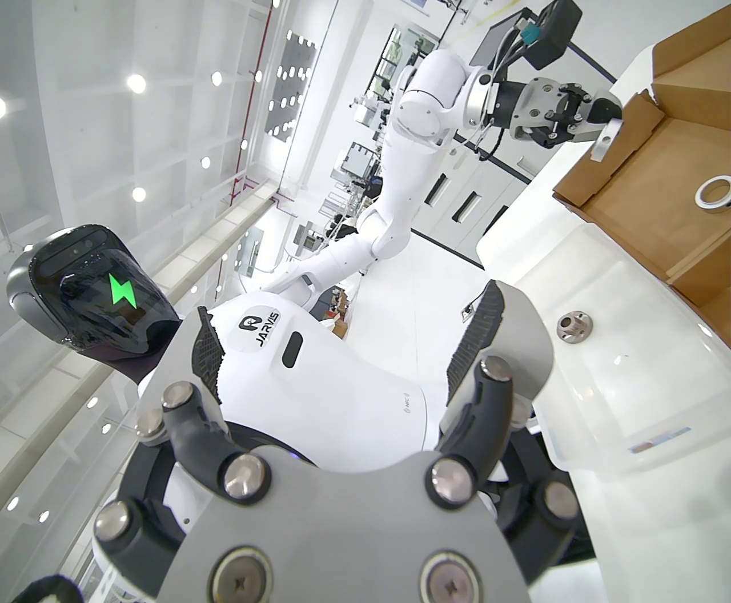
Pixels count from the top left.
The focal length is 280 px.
Q: What depth does the camera see the spot at (x=123, y=169) at?
A: 11.8 feet.
Q: From where the camera stands, is the spot at (x=59, y=460) or the spot at (x=312, y=118) closer?
A: The spot at (x=59, y=460) is closer.
Q: How far does the camera sit from the spot at (x=155, y=308)?
A: Roughly 1.5 feet.
